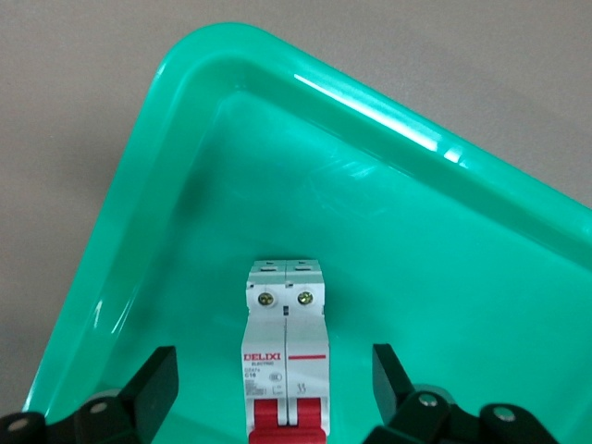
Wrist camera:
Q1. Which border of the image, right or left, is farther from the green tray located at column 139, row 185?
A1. Right

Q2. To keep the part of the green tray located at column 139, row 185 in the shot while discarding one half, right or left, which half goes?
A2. Right

